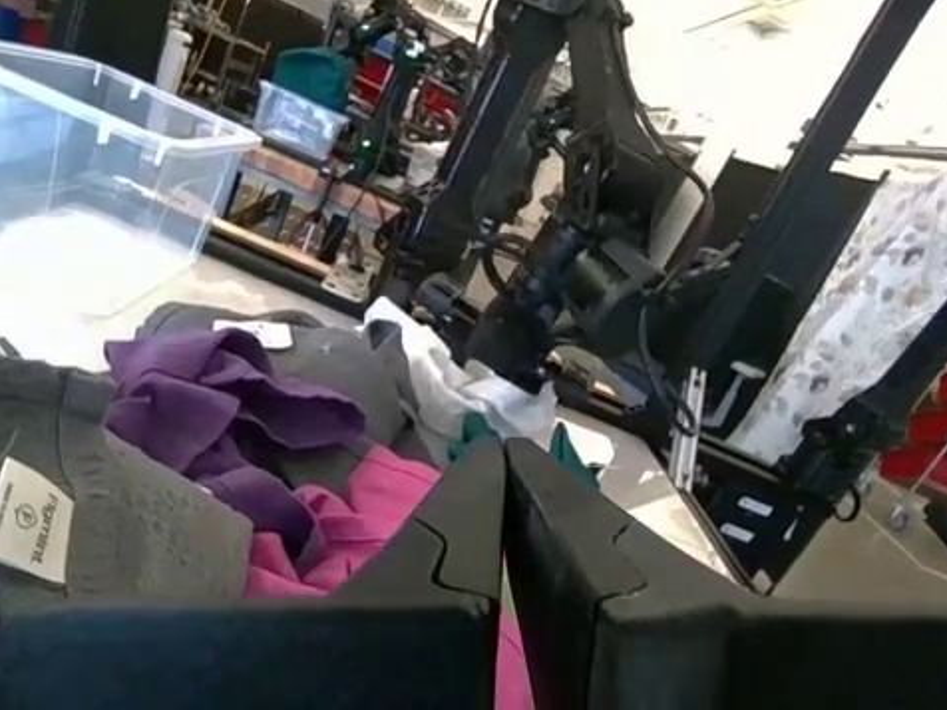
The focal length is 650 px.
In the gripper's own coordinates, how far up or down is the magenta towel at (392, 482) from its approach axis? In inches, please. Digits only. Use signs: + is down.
5.1
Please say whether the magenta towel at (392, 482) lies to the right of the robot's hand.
No.
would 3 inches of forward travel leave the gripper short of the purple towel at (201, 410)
Yes.
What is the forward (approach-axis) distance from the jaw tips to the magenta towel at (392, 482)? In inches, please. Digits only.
8.4
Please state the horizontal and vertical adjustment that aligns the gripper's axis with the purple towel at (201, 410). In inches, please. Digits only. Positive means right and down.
(-5.1, 2.9)
